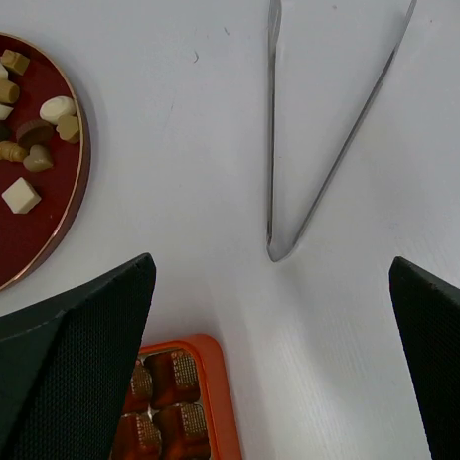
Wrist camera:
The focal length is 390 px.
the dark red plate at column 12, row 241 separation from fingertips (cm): 36.2
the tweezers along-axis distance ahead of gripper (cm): 35.4
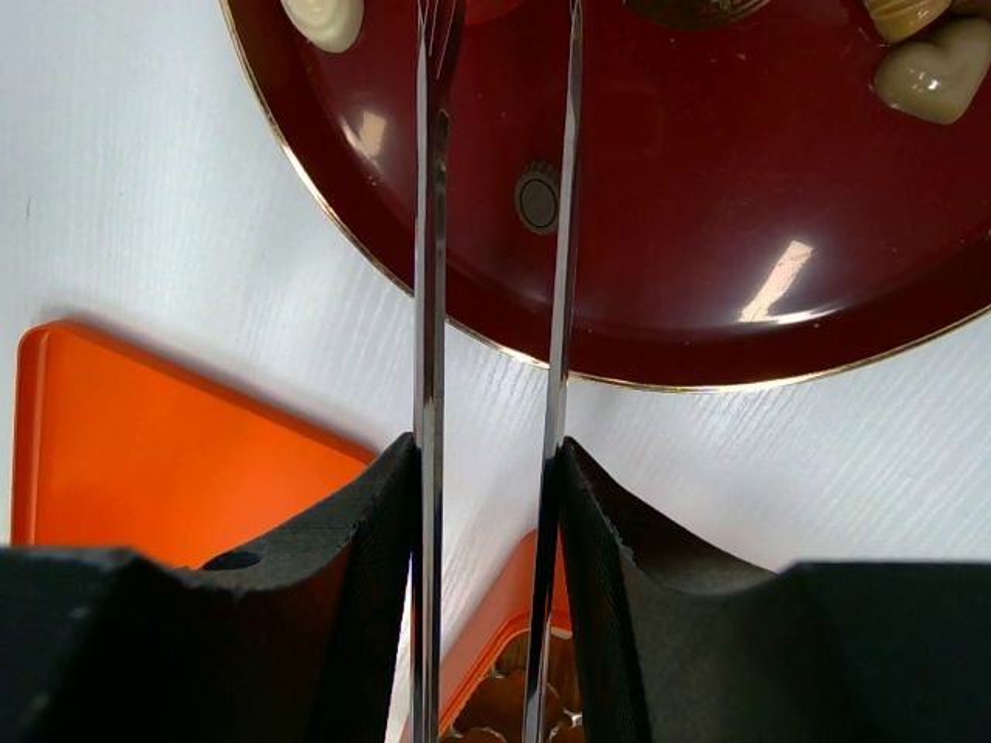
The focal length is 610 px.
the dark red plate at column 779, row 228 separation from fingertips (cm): 13.4
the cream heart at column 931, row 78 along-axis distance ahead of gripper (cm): 9.7
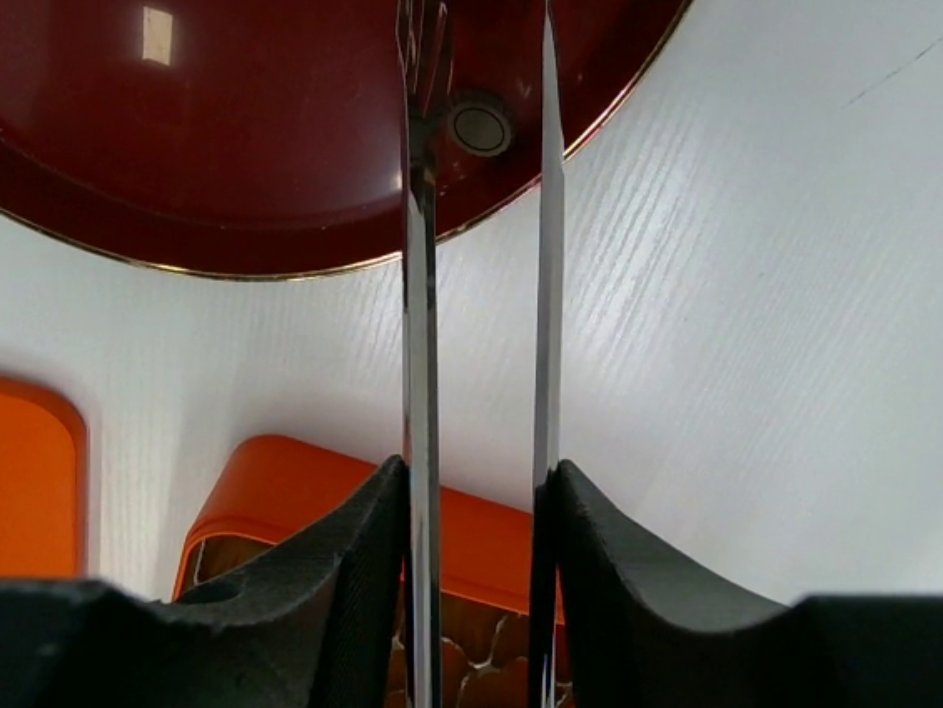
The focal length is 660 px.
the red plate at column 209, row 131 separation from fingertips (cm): 15.5
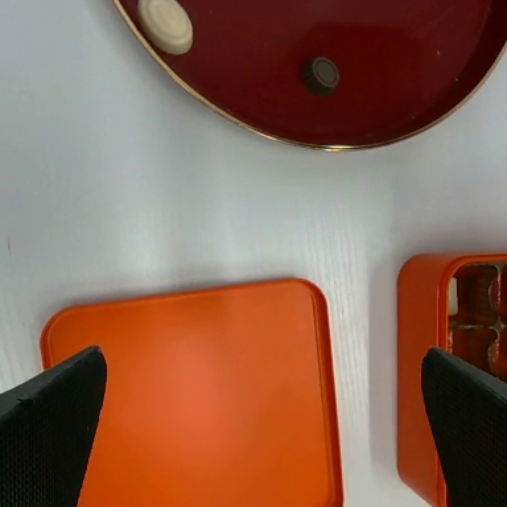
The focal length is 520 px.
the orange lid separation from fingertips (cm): 22.8
